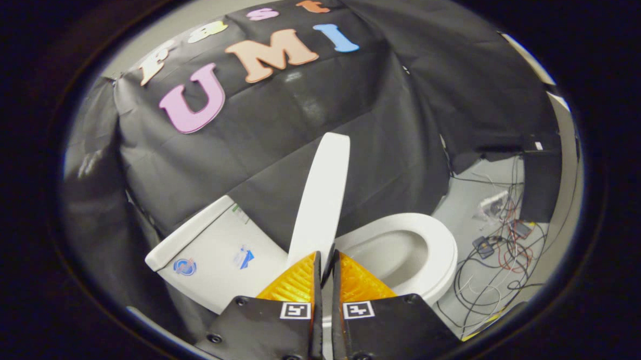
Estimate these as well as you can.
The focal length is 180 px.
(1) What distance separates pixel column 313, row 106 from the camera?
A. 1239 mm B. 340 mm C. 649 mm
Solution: C.
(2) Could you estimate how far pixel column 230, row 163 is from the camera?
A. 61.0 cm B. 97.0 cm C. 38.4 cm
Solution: A.
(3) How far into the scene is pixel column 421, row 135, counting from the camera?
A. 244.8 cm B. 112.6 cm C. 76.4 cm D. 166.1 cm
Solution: C.
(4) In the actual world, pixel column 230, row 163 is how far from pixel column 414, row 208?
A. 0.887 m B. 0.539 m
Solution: A.
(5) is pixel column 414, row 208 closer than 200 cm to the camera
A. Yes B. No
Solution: A.
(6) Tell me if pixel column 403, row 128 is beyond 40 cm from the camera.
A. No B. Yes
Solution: B.
